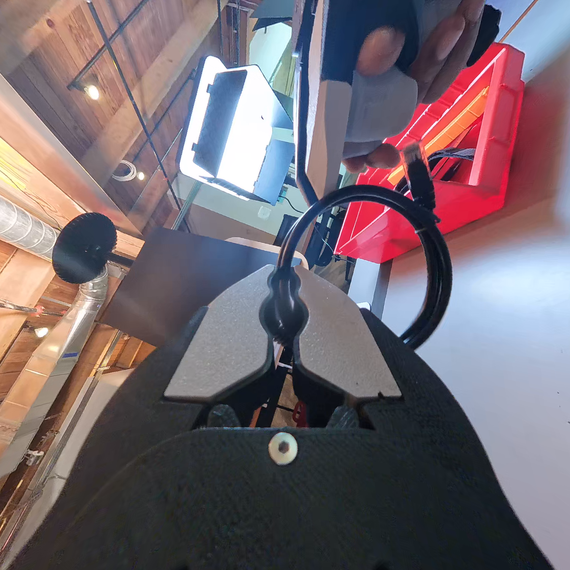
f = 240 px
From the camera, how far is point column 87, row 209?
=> 2423 millimetres
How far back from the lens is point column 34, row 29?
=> 1773 millimetres
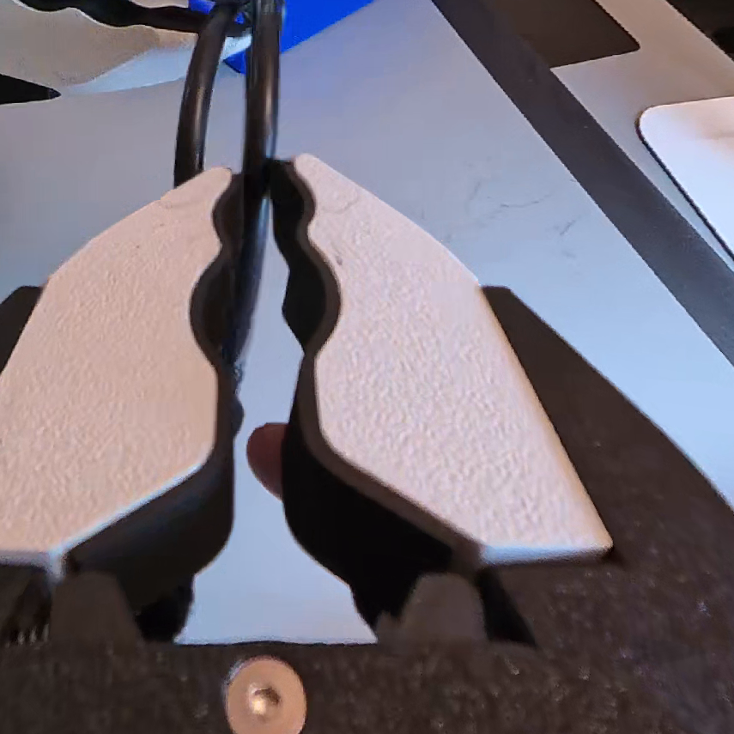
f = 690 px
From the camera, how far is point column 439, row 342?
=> 89 millimetres
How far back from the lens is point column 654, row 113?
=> 487 millimetres
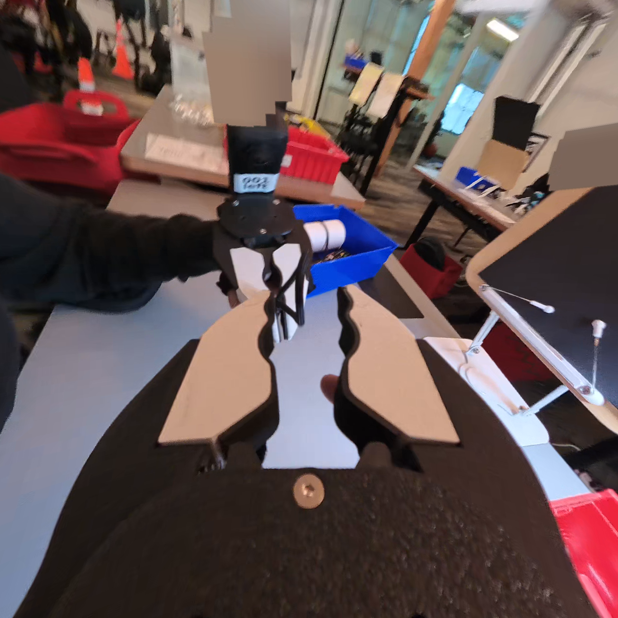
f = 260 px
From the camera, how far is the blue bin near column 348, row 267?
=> 549 millimetres
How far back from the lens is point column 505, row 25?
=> 4038 millimetres
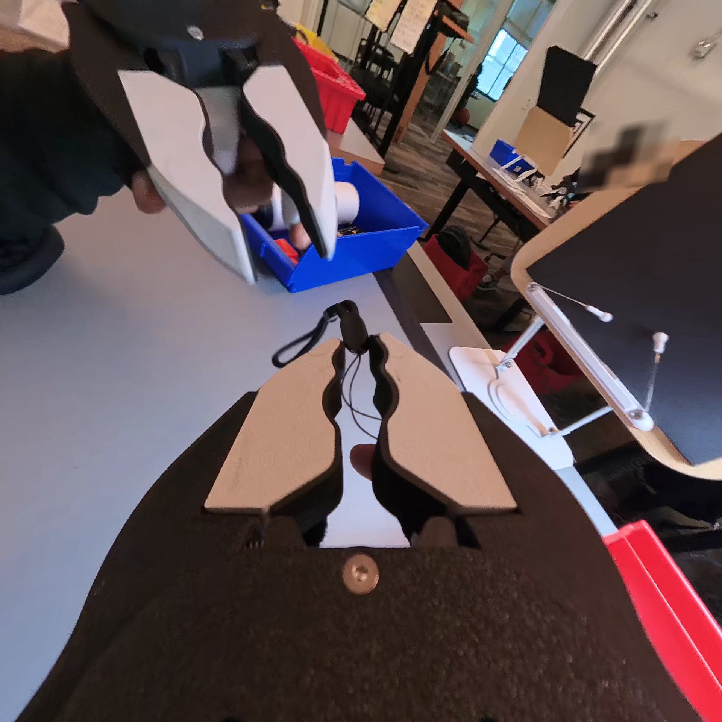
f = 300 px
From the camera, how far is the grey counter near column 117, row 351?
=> 294 millimetres
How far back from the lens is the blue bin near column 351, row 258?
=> 468 millimetres
